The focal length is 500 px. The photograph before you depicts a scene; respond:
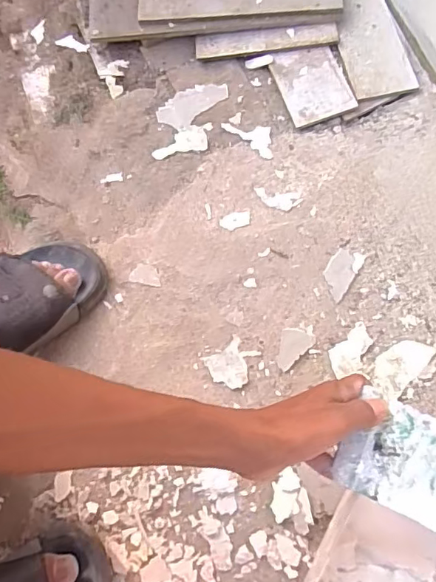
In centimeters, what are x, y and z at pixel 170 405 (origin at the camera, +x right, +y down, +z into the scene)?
(-3.1, 7.4, 34.0)

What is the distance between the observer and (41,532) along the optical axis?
21.12 inches

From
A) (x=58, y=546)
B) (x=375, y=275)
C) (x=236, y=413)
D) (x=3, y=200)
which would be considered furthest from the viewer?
(x=3, y=200)

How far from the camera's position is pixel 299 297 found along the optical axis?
1.878 feet

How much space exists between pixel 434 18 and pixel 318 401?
52.7 cm

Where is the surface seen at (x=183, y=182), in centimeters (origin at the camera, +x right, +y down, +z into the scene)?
(-4.4, -14.1, 63.7)

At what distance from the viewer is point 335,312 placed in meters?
0.568

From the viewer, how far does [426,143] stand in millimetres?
611

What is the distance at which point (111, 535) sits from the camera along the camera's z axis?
20.81 inches

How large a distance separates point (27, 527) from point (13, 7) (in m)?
0.706

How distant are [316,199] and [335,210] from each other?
0.027 m

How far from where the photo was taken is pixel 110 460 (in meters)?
0.335

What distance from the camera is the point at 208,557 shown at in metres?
0.513

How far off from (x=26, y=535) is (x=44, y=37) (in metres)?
0.644

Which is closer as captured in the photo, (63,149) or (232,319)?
(232,319)

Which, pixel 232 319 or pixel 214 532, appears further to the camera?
pixel 232 319

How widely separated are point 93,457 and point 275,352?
27.1 cm

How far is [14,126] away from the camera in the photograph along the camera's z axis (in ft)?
2.234

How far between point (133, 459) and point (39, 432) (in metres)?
0.070

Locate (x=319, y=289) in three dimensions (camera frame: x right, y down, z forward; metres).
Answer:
(0.116, -0.003, 0.573)

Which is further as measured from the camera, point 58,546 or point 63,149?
point 63,149

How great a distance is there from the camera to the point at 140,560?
0.520m

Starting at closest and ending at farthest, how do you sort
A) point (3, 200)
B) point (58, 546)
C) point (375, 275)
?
point (58, 546) < point (375, 275) < point (3, 200)
